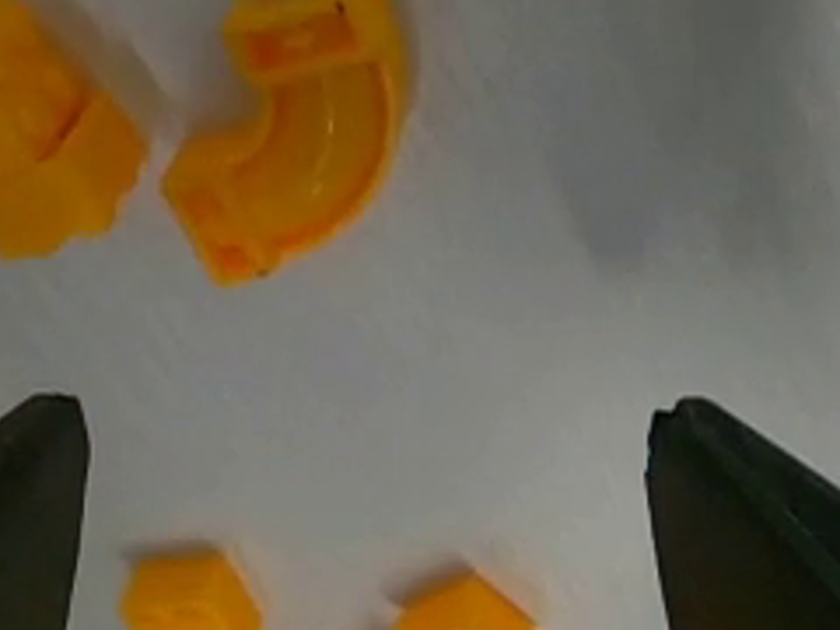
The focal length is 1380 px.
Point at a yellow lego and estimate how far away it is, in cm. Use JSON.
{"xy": [190, 607], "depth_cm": 20.4}
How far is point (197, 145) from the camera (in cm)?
16.3
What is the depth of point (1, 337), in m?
0.190
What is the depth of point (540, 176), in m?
0.159
